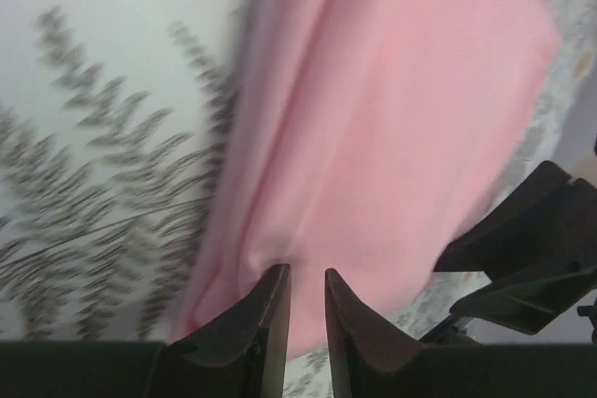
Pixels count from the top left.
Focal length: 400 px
fingertip-to-pink cloth seen at (x=392, y=87) lateral offset (cm; count right as positive) ... 3.5
depth of the pink cloth seen at (x=392, y=87) (cm) ... 16.1
